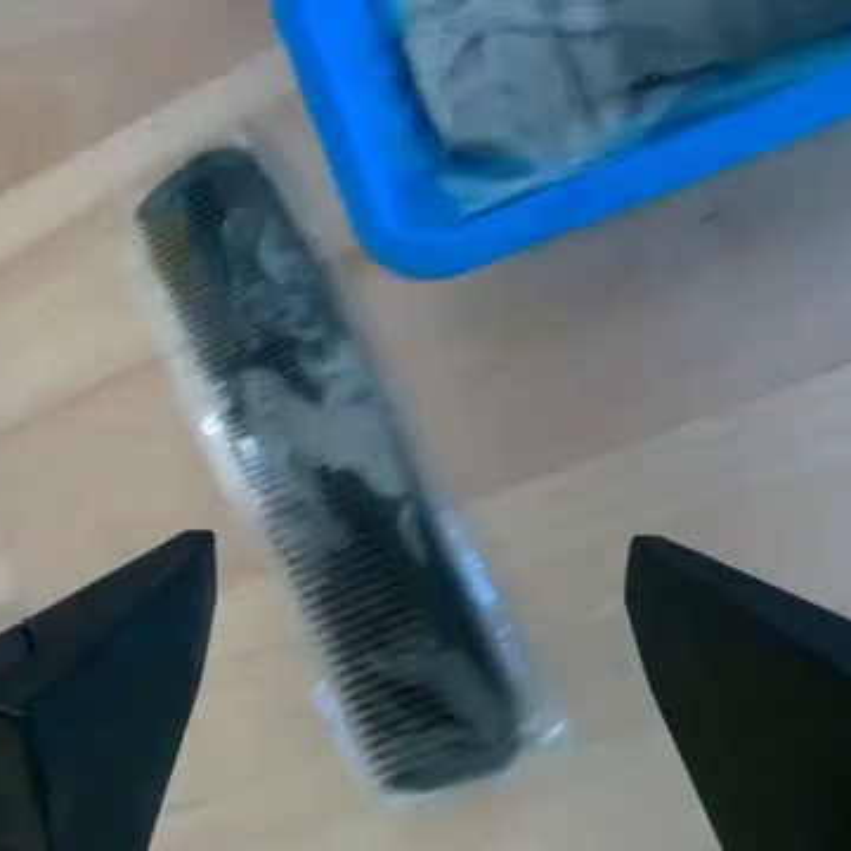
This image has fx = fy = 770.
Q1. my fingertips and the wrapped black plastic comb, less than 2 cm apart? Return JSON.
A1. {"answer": false}

